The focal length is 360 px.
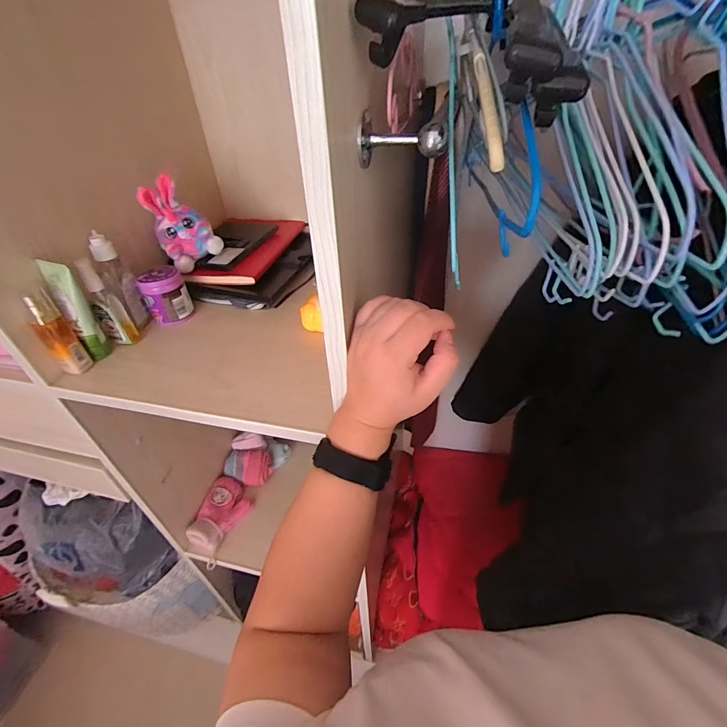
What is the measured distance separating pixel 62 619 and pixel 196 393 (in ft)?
4.102

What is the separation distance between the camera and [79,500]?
776mm

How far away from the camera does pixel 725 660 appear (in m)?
0.197

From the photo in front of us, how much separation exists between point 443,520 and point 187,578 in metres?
0.674

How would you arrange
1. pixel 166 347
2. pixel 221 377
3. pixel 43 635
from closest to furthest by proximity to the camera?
pixel 221 377
pixel 166 347
pixel 43 635

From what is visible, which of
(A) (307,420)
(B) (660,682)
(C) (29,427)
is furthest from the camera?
(C) (29,427)

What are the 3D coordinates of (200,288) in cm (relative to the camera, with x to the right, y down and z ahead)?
(-28.3, -13.0, 63.3)

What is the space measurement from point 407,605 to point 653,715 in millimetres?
903

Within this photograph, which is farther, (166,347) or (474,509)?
(474,509)

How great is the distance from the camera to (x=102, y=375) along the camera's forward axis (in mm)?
508

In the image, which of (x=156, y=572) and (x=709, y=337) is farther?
(x=156, y=572)

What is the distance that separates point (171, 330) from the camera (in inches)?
22.73

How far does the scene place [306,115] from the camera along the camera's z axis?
0.208 m

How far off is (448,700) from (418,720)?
0.022 meters

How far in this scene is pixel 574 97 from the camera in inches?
8.39

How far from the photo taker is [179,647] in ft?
3.635

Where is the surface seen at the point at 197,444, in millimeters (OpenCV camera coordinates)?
(-389, 190, 856)

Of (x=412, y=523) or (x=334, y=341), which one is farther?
(x=412, y=523)

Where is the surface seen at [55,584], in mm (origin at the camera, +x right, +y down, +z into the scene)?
(-655, 470, 776)

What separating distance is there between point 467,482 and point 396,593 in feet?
1.152

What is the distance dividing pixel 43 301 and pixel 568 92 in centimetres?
56.2

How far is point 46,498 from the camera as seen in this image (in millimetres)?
748

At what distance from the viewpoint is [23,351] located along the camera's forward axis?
0.438m
